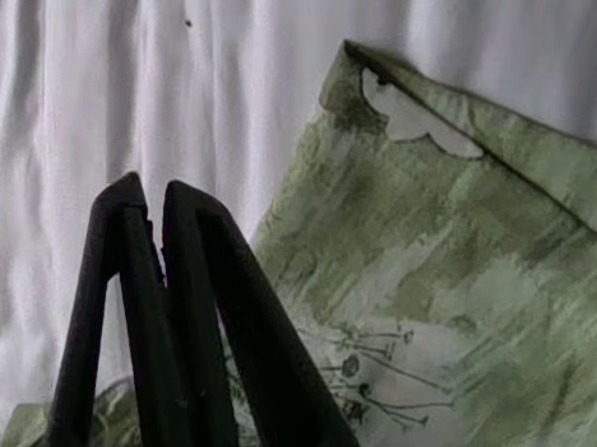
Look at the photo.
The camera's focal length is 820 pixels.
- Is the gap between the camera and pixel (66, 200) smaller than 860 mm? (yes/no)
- yes
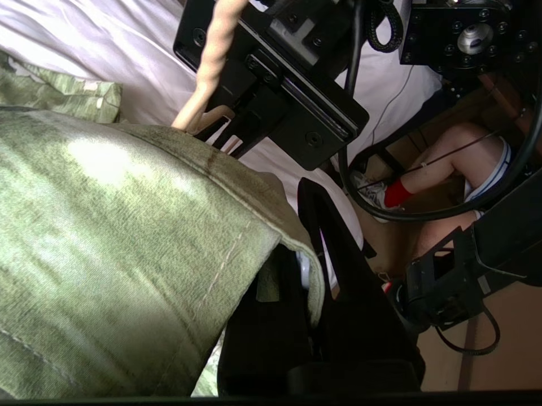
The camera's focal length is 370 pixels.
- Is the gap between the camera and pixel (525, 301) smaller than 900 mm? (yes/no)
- no
